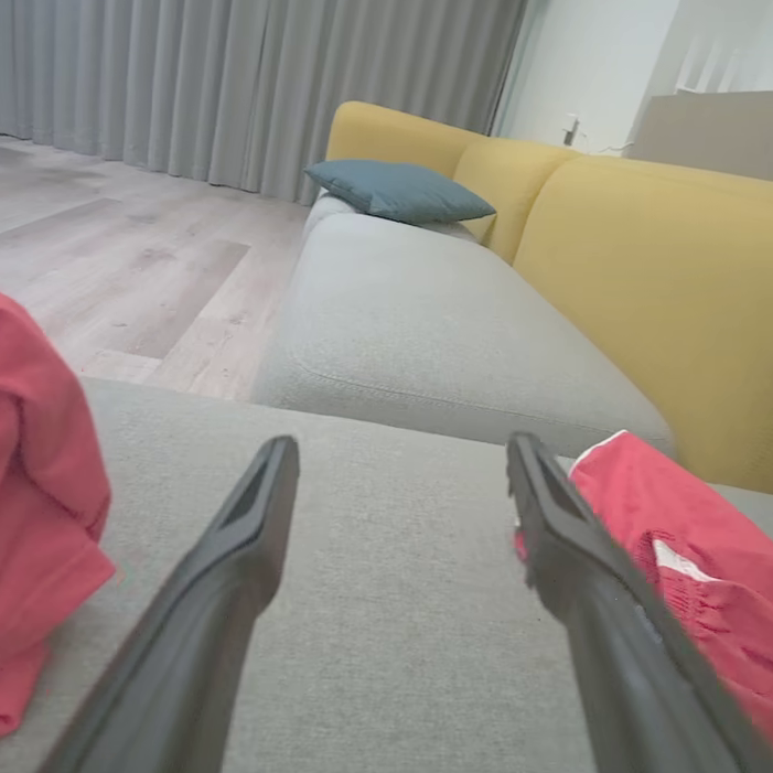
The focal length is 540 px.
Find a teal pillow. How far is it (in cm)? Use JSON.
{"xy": [396, 191], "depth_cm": 161.7}
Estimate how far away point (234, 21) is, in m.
3.007
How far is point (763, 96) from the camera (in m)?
1.172
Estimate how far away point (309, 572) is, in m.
0.287
